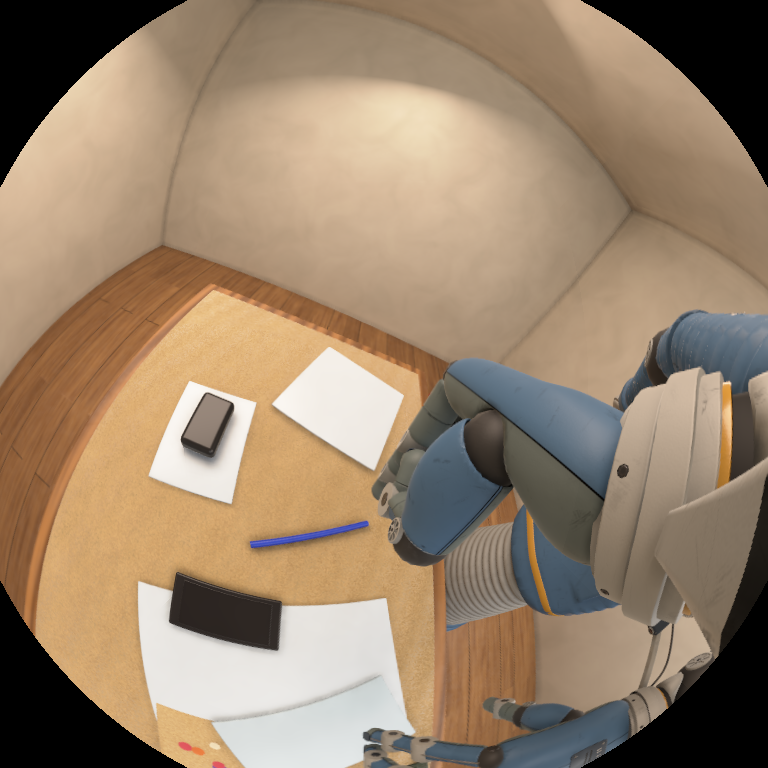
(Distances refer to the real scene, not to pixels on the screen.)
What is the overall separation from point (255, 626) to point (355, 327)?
7.248ft

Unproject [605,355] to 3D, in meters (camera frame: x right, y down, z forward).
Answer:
(1.697, -0.218, 1.475)

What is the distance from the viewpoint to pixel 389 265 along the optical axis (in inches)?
78.24

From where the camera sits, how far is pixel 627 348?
1294mm

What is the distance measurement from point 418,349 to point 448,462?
2497 mm

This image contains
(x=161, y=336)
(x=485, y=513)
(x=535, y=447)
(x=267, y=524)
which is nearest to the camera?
(x=535, y=447)

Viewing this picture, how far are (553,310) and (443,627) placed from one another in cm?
264.2

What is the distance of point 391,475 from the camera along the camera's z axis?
0.755 ft

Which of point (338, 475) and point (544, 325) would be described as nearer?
point (338, 475)

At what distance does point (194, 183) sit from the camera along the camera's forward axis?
4.320 feet

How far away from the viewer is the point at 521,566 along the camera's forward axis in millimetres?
537

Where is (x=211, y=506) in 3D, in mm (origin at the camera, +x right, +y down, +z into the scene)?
(-283, 201, 327)

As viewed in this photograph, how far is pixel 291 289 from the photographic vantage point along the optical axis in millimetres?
2135

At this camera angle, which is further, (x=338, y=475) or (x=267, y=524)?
(x=338, y=475)

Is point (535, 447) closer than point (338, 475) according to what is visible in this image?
Yes

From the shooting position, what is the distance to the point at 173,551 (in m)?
0.243

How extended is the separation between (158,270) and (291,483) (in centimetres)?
231.8

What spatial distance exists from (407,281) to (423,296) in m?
0.202

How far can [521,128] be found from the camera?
105.4 cm

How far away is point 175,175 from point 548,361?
3.790m

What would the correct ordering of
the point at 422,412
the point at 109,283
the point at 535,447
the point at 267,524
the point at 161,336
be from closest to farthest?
the point at 535,447, the point at 422,412, the point at 267,524, the point at 161,336, the point at 109,283

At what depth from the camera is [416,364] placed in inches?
92.86

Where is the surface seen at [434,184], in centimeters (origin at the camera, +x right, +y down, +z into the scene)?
(37.2, -146.8, 149.5)
